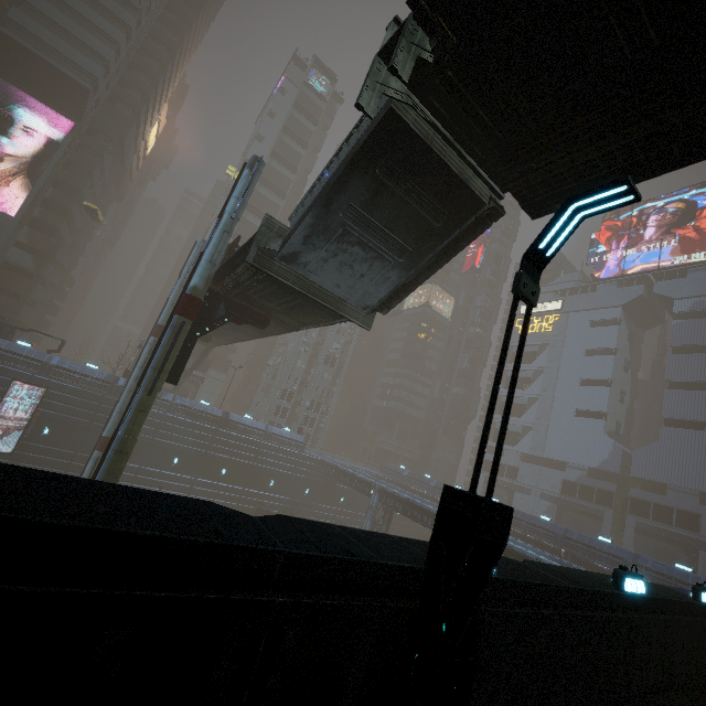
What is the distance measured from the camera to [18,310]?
43.5m

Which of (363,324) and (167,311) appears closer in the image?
(363,324)

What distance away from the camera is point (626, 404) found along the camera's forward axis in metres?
65.5

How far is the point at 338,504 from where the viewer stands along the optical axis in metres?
51.8

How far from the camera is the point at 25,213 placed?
139 feet

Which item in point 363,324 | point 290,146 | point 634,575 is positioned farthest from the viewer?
point 290,146

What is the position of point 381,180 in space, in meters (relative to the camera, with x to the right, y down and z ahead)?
(0.83, -5.09, 10.41)

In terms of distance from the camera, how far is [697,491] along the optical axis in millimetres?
48344

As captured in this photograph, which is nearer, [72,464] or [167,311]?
[167,311]

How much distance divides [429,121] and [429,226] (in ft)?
9.69

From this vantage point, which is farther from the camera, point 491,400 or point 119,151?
point 119,151

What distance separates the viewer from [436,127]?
973 centimetres

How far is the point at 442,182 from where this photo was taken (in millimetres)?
10508

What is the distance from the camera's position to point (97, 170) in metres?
49.2

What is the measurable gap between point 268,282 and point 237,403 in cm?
6471

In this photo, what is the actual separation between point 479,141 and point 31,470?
11.6 metres

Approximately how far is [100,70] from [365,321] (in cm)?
5507

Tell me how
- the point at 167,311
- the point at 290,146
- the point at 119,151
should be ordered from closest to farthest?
the point at 167,311 < the point at 119,151 < the point at 290,146

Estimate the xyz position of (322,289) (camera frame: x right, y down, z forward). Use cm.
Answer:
(-115, -241, 1340)

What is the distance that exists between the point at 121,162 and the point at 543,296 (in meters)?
85.0

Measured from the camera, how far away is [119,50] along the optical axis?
4616 centimetres

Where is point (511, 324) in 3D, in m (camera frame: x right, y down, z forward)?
(1.99, -0.35, 4.43)

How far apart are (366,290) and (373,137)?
5.31 m
